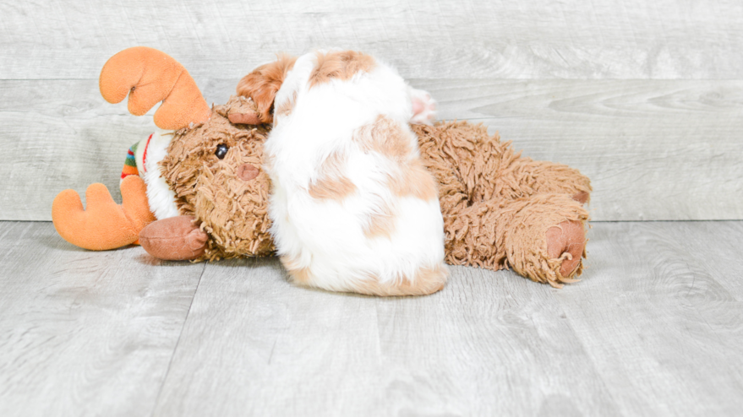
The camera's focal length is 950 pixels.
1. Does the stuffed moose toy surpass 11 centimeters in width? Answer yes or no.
Yes.
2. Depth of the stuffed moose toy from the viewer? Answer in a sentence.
In camera coordinates, the stuffed moose toy has a depth of 74.2 centimeters.
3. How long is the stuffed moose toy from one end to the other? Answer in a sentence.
The true length of the stuffed moose toy, not its pixel size, is 42.0 centimeters.
